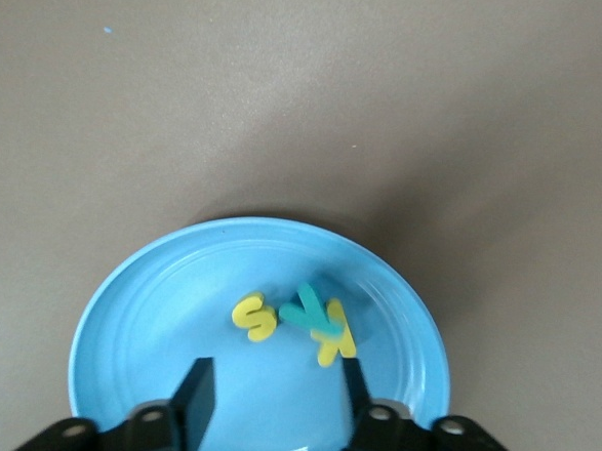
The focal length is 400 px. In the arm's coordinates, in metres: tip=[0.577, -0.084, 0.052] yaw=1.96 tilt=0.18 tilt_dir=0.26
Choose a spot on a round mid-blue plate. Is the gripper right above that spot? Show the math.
Round mid-blue plate: pixel (158, 316)
Where the gripper would land: (284, 318)
Offset right in the image ≈ -0.069 m
Offset up in the image ≈ 0.001 m
Image right, in the arm's axes = (cos(yaw), sin(yaw)) = (cos(1.96), sin(1.96)) = (-0.379, 0.925)
Image up, in the arm's axes = (-sin(yaw), cos(yaw)) = (-0.925, -0.379)
Move = offset right × image right + offset up × image up = -0.069 × (-0.379, 0.925) + 0.001 × (-0.925, -0.379) = (0.025, -0.064) m
New position = tip + move = (0.577, -0.084) + (0.025, -0.064) = (0.602, -0.148) m
Distance to move = √(0.025² + (-0.064)²) = 0.069 m
Lined up (within 0.02 m)? 0.069 ≥ 0.02, so no
